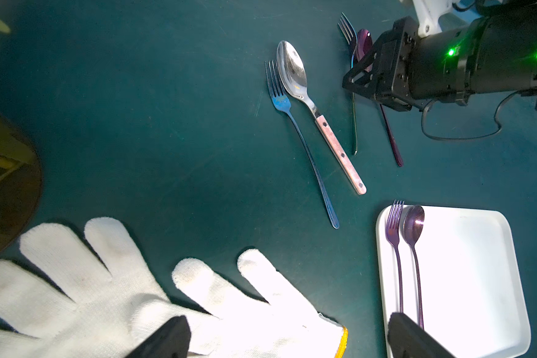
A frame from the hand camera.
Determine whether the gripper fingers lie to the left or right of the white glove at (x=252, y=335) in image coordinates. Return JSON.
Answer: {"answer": "right"}
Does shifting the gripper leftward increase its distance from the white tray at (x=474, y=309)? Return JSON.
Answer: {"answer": true}
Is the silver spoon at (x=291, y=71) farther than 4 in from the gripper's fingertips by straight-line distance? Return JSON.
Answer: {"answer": true}
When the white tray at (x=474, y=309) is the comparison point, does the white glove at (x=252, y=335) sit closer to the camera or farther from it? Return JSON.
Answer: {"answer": "closer"}
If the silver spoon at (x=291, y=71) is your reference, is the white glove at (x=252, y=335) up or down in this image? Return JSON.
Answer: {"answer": "down"}
